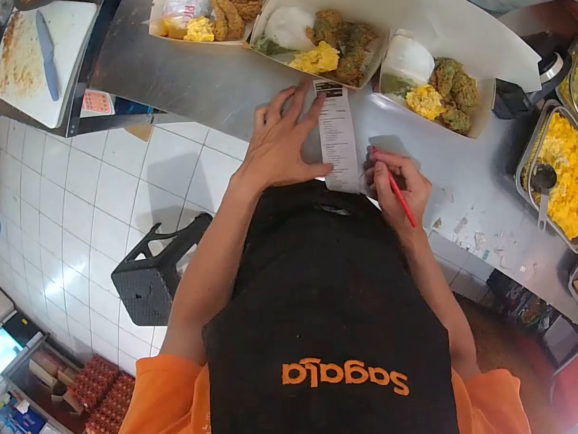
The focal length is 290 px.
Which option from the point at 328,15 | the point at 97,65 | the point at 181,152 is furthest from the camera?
the point at 181,152

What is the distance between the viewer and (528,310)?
1025 millimetres

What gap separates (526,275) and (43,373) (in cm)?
347.4

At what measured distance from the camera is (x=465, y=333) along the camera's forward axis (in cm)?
34.8

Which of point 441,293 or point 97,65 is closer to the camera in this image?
point 441,293

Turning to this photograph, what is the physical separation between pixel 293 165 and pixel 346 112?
0.124 metres

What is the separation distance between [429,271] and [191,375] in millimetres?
349

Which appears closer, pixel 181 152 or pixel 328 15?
pixel 328 15

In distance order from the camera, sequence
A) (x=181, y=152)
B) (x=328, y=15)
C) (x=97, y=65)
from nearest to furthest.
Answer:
(x=328, y=15) < (x=97, y=65) < (x=181, y=152)

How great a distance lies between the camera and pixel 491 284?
131.2cm

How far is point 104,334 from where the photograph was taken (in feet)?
6.141

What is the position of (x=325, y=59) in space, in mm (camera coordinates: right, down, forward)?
(52, -224, 364)

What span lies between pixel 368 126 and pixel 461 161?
184 mm

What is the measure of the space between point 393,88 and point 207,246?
374 mm

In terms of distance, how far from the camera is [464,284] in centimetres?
139.2

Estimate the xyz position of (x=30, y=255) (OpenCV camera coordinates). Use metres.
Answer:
(-2.212, 0.290, 1.708)

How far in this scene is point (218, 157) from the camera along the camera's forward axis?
4.365 feet

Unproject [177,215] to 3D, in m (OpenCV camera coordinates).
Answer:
(-0.589, -0.011, 1.450)

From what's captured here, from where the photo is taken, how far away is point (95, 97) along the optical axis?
0.729 meters

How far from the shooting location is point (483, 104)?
389mm

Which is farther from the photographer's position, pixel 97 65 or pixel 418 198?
pixel 97 65

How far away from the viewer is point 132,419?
0.196 metres

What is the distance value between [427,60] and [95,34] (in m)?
0.634
